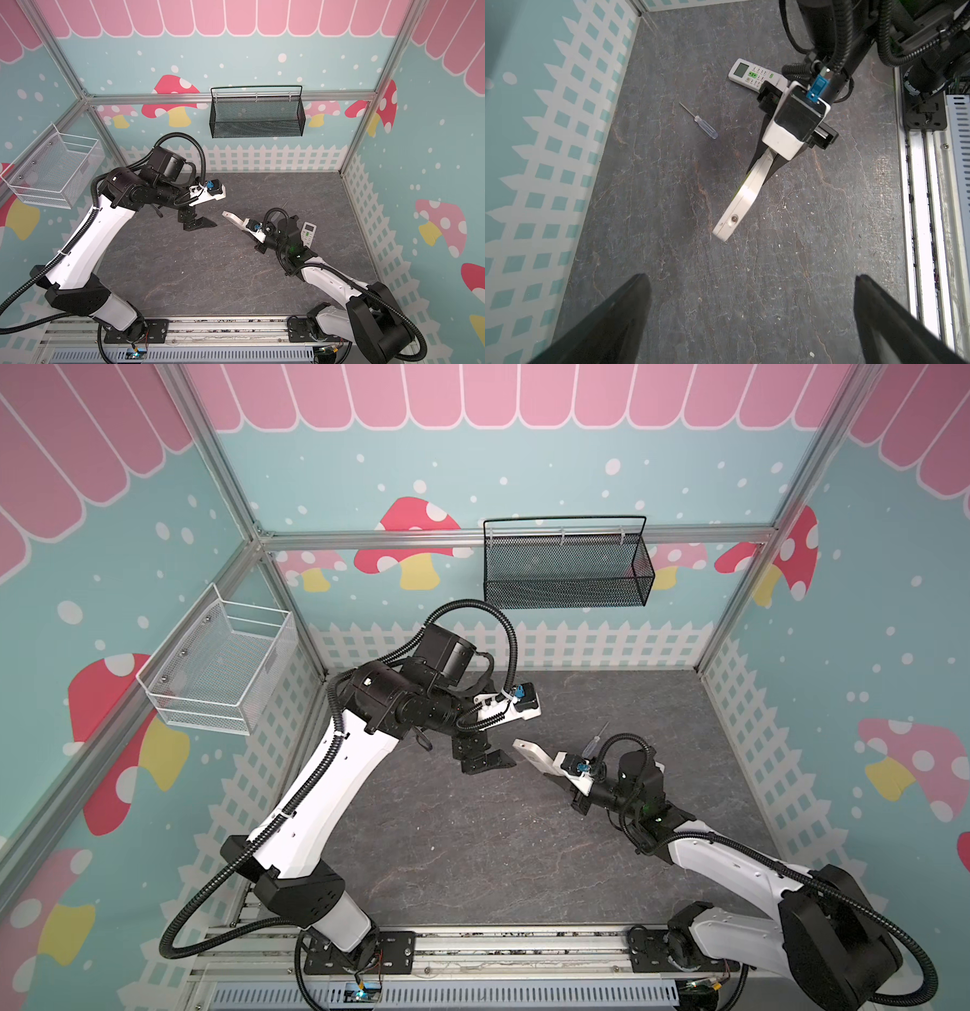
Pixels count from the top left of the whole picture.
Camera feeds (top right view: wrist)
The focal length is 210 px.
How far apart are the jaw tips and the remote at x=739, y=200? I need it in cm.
9.5 cm.
